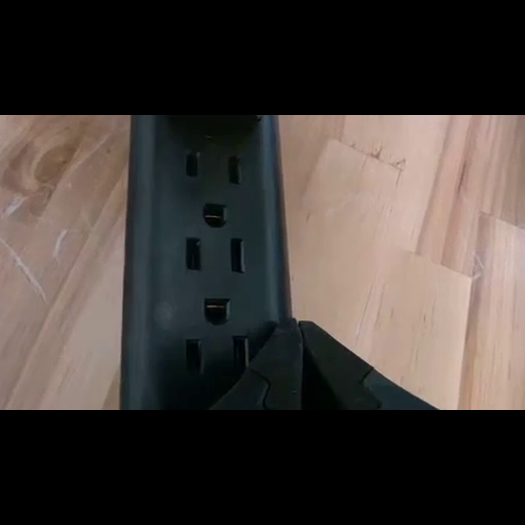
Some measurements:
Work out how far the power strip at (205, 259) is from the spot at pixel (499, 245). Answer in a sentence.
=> The distance of the power strip at (205, 259) from the spot at pixel (499, 245) is about 15 cm.
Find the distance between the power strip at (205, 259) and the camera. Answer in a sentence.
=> From the lens, the power strip at (205, 259) is about 11 cm away.
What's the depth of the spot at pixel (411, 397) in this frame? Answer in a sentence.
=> In camera coordinates, the spot at pixel (411, 397) has a depth of 6 cm.
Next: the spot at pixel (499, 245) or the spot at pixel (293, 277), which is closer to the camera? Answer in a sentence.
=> Looking at the spot at pixel (499, 245) and the spot at pixel (293, 277), what sits nearer the lens is the spot at pixel (293, 277).
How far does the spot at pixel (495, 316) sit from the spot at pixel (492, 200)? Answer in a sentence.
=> distance from the spot at pixel (492, 200) to the spot at pixel (495, 316) is roughly 6 cm
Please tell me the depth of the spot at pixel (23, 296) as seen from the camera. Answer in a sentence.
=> The estimated depth of the spot at pixel (23, 296) from the camera is 12 cm.
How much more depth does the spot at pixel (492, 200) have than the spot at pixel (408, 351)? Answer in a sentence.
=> The depth offset of the spot at pixel (492, 200) relative to the spot at pixel (408, 351) is 4 cm.
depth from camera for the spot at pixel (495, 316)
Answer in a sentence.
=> The distance from the camera to the spot at pixel (495, 316) is 17 cm.
